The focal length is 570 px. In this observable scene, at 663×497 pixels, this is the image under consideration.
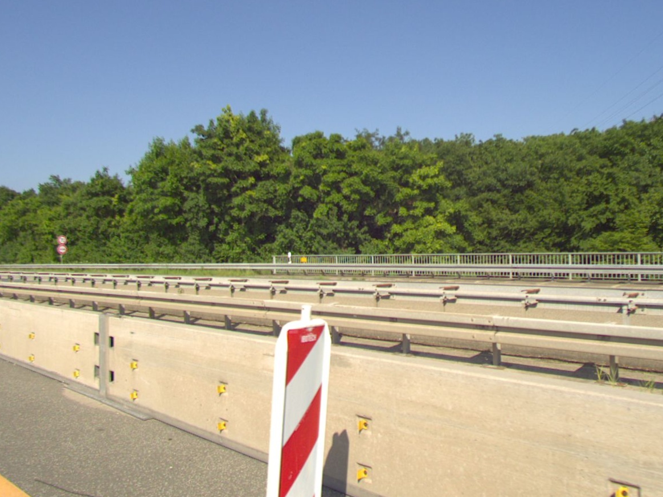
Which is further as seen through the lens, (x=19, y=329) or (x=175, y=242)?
(x=175, y=242)

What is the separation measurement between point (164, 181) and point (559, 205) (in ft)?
89.9

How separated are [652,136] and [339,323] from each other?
127 feet

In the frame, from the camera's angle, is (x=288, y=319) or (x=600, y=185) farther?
(x=600, y=185)

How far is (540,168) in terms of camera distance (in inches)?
1779

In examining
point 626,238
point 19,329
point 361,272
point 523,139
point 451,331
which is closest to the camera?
point 451,331

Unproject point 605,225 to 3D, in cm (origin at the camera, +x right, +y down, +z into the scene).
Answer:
(1747, -144, 3540)

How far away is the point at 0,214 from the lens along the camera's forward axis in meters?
66.5

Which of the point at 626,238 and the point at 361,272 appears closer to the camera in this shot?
the point at 361,272

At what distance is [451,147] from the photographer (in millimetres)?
51035

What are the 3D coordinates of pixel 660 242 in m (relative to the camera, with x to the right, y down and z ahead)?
(19.31, -0.37, 32.49)

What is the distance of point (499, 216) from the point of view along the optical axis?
39697 millimetres

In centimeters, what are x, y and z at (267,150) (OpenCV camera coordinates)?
(-414, -618, 3719)

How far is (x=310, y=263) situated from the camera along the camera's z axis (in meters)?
34.4

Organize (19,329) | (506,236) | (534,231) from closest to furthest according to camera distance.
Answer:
(19,329) < (534,231) < (506,236)

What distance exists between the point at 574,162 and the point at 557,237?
5.76m

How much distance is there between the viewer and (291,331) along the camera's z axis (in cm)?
990

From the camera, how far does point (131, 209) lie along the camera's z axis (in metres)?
42.4

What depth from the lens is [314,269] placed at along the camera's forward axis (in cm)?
2882

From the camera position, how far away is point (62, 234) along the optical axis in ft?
178

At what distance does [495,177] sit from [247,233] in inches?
853

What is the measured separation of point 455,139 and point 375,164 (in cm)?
2385

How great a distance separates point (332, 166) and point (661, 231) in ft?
65.4
